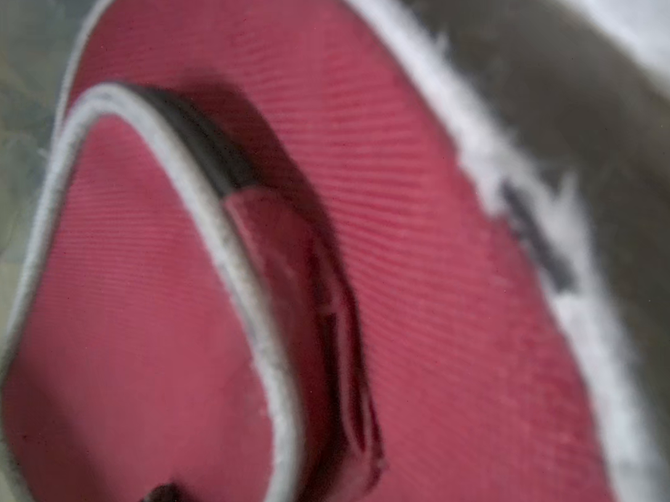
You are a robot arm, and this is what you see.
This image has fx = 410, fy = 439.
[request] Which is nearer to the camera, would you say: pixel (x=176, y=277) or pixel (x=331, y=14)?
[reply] Pixel (x=331, y=14).
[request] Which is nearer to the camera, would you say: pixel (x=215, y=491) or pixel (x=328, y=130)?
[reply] Pixel (x=328, y=130).
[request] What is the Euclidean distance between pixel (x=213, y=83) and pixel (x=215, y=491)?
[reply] 77mm.
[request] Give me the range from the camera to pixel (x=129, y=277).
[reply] 95mm.
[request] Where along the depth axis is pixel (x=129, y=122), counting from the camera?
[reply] 78mm.
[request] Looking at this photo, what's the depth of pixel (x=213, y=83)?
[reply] 76mm.
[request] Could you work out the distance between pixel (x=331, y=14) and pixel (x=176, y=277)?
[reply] 54mm.
